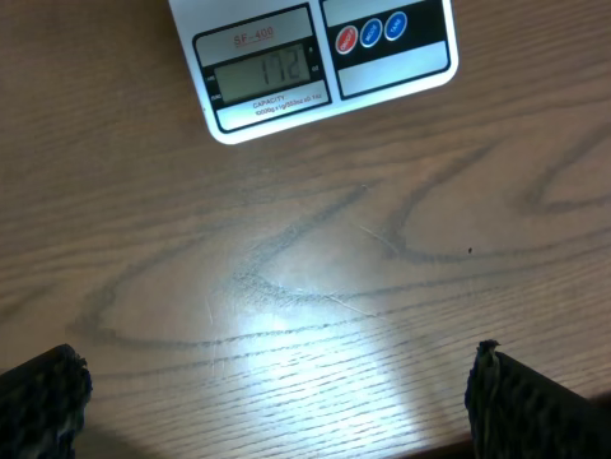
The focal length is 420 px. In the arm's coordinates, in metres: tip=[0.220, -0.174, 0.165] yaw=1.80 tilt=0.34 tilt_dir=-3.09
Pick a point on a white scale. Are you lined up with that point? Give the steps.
White scale: pixel (297, 63)
Where the gripper would land: (264, 248)
Error right in the image ≈ 0.018 m
Error up in the image ≈ 0.110 m
Image right, in the arm's axes = (cos(yaw), sin(yaw)) = (cos(1.80), sin(1.80)) = (-0.227, 0.974)
Image up, in the arm's axes = (-sin(yaw), cos(yaw)) = (-0.974, -0.227)
Move = error right * image right + error up * image up = 0.018 * (-0.227, 0.974) + 0.110 * (-0.974, -0.227) = (-0.111, -0.007) m
Goal = tip + move = (0.220, -0.174) + (-0.111, -0.007) = (0.109, -0.181) m
Distance to move = sqrt((-0.111)^2 + (-0.007)^2) = 0.111 m
Lined up (within 0.02 m)? 0.111 >= 0.02, so no
